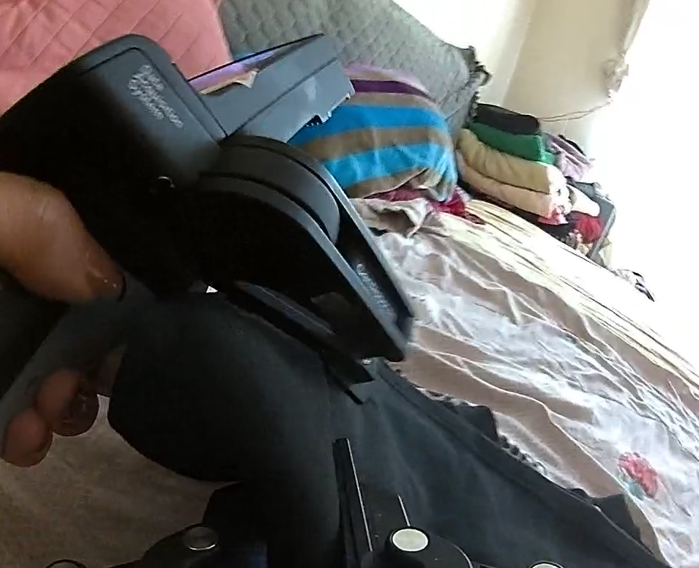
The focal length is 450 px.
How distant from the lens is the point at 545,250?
1262 millimetres

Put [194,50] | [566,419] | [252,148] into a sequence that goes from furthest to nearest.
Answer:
[194,50]
[566,419]
[252,148]

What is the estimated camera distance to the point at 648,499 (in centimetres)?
30.9

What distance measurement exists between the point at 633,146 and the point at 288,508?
2.959 m

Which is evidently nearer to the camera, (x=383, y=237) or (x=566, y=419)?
(x=566, y=419)

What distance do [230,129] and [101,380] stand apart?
0.074 meters

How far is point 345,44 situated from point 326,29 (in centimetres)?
8.4

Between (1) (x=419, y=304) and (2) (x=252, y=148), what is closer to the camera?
(2) (x=252, y=148)

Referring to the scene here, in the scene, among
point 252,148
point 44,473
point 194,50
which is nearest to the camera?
point 252,148

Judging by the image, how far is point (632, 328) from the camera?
88.3 cm

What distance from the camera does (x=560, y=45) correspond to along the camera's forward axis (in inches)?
93.72

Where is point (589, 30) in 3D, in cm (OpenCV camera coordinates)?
(156.2, -166.7, 224.8)

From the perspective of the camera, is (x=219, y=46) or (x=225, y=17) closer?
(x=219, y=46)

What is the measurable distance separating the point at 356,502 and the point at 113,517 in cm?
11.9

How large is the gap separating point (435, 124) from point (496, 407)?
785 millimetres

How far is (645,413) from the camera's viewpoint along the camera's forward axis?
45.3 centimetres

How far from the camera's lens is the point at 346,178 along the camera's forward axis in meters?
0.735

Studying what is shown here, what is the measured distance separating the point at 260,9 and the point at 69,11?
18.48 inches

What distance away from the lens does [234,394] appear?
8.5cm

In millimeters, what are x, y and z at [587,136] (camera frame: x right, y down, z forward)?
(1487, -952, 2419)

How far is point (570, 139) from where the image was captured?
8.108ft

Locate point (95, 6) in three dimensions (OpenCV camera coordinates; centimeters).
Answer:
(-35.8, -43.5, 49.9)

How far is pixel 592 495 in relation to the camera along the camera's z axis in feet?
0.919
